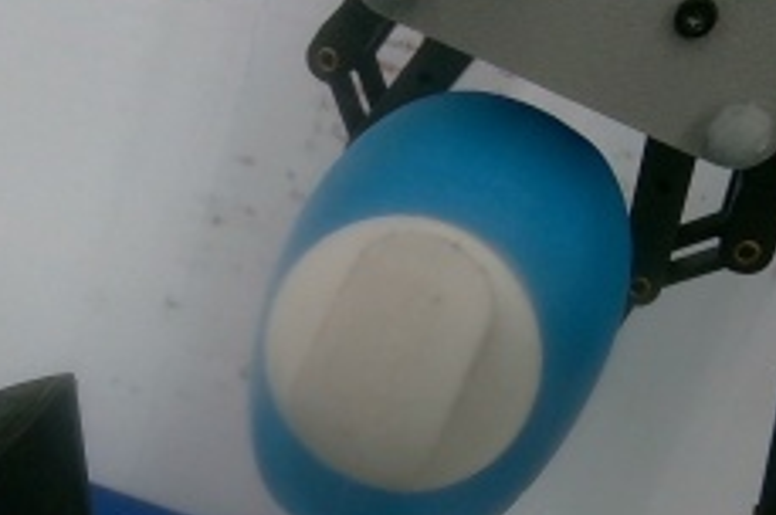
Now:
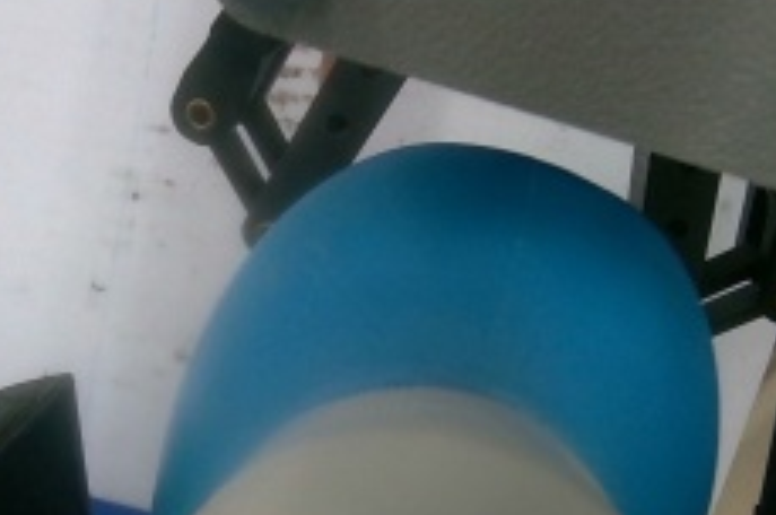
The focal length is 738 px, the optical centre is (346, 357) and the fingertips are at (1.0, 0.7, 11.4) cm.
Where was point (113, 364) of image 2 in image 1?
[179, 375]
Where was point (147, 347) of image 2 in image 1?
[213, 363]
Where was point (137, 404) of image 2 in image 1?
[199, 416]
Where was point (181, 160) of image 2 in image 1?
[263, 189]
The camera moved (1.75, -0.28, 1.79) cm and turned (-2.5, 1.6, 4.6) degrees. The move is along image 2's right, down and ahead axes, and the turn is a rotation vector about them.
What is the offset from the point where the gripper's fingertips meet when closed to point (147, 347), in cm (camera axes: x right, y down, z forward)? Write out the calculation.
Match in image 1: (213, 363)
Lens distortion: small
With the camera's turn undone = (213, 363) rotated by (2.5, -1.6, -4.6) degrees = (191, 342)
Disparity in x = 191 - 147 = 44 px
Pixels from centre = 191 - 346 = -155 px
Depth = (focal length · move right - pixels from centre · move ahead) / disparity = (738 · 1.75 - (-155) · 1.79) / 44 = (1291.5 - (-277.45)) / 44 = 1568.95 / 44 = 35.7 cm
Right of the camera = (x - centre x) · depth / focal length = (147 - 346) · 35.7 / 738 = -9.6 cm
Down from the camera = (y - centre y) · depth / focal length = (347 - 357) · 35.7 / 738 = -0.5 cm
From the fingertips = (right, down, depth) - fingertips = (-9.6, -0.5, 35.7) - (1.0, 0.7, 11.4) = (-10.6, -1.2, 24.3) cm
Between the fingers? no
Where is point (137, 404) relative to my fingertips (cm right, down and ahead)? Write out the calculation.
Match in image 1: (199, 416)
Lens distortion: small
With the camera's turn undone = (199, 416) rotated by (2.5, -1.6, -4.6) degrees = (182, 396)
Disparity in x = 182 - 137 = 45 px
Pixels from centre = 182 - 346 = -164 px
Depth = (focal length · move right - pixels from centre · move ahead) / disparity = (738 · 1.75 - (-164) · 1.79) / 45 = (1291.5 - (-293.56)) / 45 = 1585.06 / 45 = 35.2 cm
Right of the camera = (x - centre x) · depth / focal length = (137 - 346) · 35.2 / 738 = -10.0 cm
Down from the camera = (y - centre y) · depth / focal length = (404 - 357) · 35.2 / 738 = 2.2 cm
From the fingertips = (right, down, depth) - fingertips = (-10.0, 2.2, 35.2) - (1.0, 0.7, 11.4) = (-11.0, 1.5, 23.8) cm
Between the fingers? no
